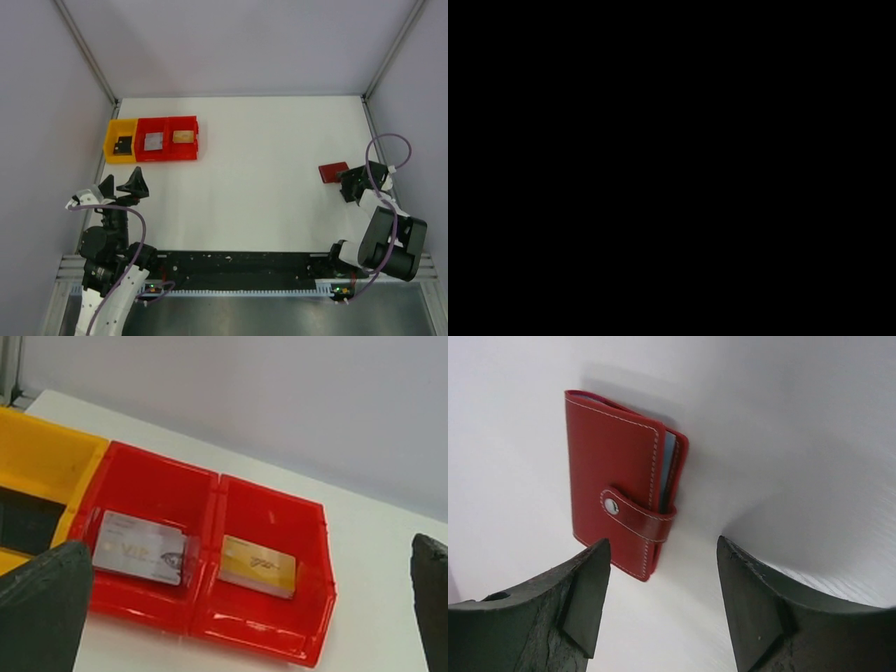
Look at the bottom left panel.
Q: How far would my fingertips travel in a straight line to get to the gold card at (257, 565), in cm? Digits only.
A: 44
